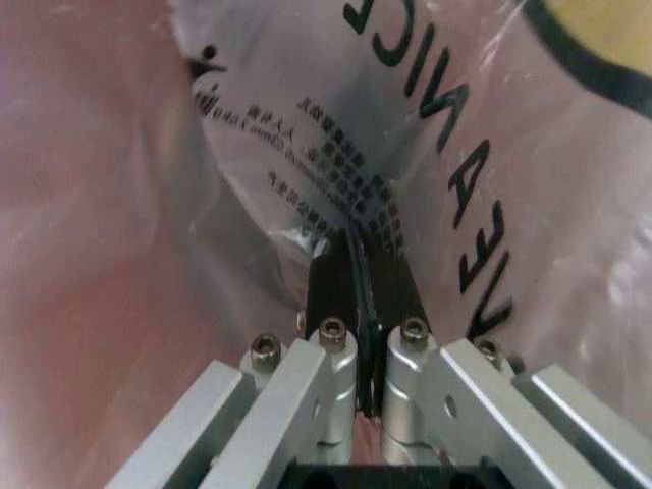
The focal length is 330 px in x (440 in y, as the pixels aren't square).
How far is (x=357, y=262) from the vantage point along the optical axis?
12.2 cm
